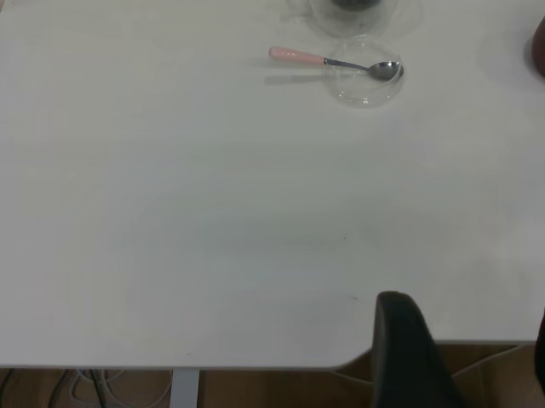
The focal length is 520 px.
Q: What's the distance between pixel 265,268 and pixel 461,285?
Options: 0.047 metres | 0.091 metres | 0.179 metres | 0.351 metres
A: 0.179 metres
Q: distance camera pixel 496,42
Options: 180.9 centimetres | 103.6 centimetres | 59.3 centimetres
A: 59.3 centimetres
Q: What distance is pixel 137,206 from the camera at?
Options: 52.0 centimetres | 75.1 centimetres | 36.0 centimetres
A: 52.0 centimetres
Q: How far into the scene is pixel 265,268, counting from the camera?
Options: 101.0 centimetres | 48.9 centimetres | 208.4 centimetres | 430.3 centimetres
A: 48.9 centimetres
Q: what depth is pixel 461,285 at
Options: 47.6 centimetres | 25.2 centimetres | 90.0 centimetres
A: 47.6 centimetres
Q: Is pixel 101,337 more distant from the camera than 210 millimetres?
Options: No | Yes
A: Yes
